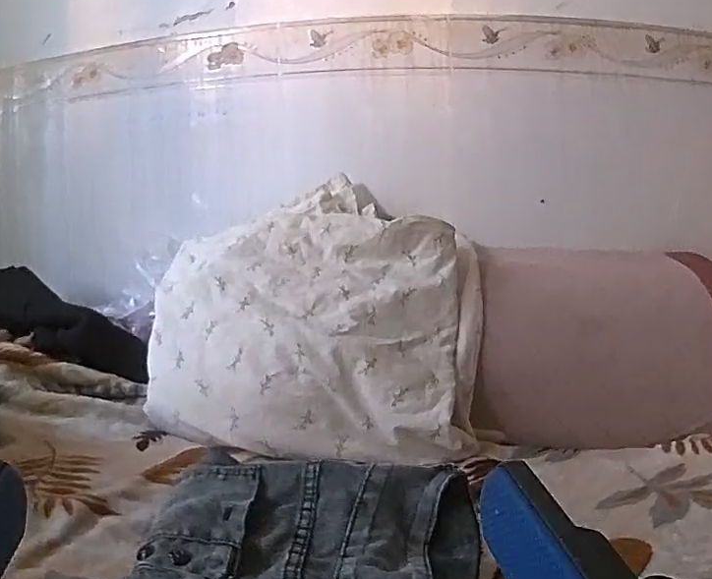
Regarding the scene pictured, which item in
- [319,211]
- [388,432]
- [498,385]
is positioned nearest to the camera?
[388,432]

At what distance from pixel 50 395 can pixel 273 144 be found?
565 mm

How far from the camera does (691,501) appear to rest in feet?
1.708

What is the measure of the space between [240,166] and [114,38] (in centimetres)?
37.0

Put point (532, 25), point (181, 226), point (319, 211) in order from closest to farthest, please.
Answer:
point (319, 211)
point (532, 25)
point (181, 226)

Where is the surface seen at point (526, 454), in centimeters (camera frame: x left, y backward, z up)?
(-20.3, -66.9, -18.8)

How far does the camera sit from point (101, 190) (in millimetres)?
1070

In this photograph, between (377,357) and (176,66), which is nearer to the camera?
(377,357)

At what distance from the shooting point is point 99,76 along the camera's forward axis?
1040 millimetres

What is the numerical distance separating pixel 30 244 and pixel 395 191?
2.425 ft

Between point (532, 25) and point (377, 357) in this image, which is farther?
point (532, 25)

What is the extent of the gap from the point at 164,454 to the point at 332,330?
0.761ft

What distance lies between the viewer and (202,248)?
2.647ft

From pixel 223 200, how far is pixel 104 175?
0.251 metres

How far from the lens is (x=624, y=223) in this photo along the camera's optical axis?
0.952 m

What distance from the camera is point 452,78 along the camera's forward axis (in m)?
0.957

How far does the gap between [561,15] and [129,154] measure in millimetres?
819

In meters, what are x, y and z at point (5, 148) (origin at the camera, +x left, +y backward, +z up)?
(0.724, -1.091, 0.303)

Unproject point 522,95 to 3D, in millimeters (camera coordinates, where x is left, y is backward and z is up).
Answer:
(-285, -945, 317)

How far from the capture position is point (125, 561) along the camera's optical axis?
42.1 cm

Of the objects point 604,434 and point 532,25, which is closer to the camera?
point 604,434

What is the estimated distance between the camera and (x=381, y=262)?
2.448 ft

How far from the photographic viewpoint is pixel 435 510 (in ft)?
1.360
